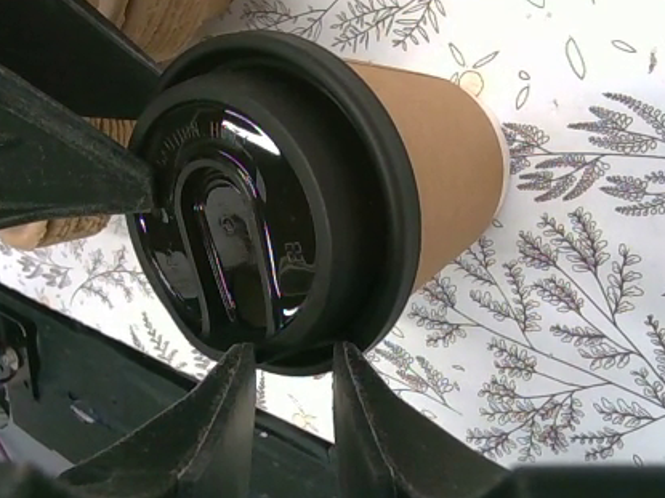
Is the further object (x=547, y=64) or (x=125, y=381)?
(x=125, y=381)

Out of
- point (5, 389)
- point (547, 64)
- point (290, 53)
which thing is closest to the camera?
point (290, 53)

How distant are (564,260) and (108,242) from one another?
10.54 inches

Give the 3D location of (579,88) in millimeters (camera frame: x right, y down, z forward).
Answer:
(76, -49, 201)

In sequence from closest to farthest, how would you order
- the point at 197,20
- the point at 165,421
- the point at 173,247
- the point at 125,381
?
the point at 165,421
the point at 173,247
the point at 197,20
the point at 125,381

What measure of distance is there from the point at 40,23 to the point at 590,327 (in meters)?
0.194

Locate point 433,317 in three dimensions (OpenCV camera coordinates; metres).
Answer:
(0.040, 0.027, 0.251)

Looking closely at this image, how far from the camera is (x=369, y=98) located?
138mm

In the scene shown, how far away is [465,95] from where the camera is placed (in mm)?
215

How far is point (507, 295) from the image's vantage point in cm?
23.0

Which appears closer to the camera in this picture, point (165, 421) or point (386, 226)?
point (165, 421)

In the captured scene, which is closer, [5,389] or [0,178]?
[0,178]

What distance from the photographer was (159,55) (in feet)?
0.774

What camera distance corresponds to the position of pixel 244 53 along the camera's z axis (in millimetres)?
148

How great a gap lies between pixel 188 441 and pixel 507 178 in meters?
0.164

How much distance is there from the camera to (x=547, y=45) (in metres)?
0.203

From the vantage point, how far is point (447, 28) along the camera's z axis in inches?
8.71

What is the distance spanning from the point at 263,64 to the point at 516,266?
123mm

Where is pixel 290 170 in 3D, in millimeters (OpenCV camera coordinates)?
(-9, -17, 137)

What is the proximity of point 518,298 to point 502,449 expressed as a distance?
0.062 m

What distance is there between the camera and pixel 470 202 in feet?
0.605

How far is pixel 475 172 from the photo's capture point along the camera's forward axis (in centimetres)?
18.6

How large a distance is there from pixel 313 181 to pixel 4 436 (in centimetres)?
54.8
